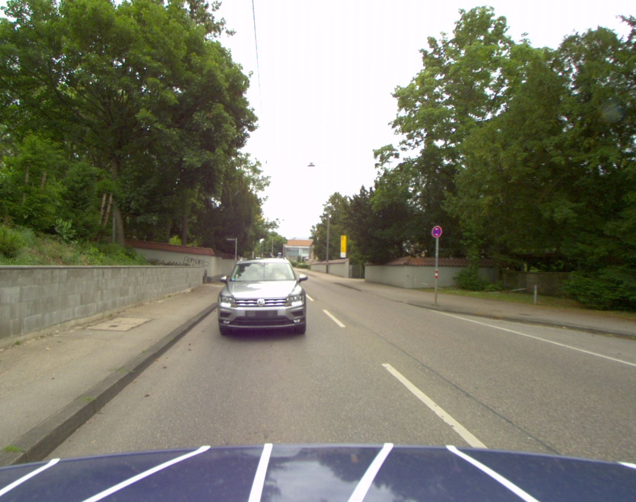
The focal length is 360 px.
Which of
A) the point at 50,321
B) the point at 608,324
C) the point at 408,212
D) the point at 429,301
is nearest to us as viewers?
the point at 50,321

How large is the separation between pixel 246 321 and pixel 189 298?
877cm

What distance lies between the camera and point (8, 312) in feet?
15.3

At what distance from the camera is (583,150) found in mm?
13840

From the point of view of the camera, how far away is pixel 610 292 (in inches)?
526

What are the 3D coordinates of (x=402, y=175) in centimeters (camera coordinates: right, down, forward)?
(484, -452, 2259)

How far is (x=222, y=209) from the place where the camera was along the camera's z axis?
25631 mm

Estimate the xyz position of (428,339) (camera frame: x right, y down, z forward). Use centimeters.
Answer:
(228, 189, 792)

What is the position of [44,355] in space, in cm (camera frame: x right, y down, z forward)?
(-422, 160, 485)

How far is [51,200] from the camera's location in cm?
909

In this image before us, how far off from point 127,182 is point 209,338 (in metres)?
13.7

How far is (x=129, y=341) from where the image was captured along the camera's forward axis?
617 cm

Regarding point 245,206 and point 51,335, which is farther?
point 245,206

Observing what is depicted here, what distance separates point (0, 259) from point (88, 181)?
596 centimetres

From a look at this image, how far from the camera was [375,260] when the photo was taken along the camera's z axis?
89.4 feet

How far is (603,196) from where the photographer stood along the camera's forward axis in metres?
14.0

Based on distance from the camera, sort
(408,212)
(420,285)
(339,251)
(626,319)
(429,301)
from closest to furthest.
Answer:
(626,319)
(429,301)
(420,285)
(408,212)
(339,251)

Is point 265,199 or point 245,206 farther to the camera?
point 265,199

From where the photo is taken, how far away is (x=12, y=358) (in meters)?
4.63

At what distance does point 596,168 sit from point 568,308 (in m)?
5.52

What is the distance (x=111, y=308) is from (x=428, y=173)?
20.6 m

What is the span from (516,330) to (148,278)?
1082cm

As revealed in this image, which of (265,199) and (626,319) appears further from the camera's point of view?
(265,199)
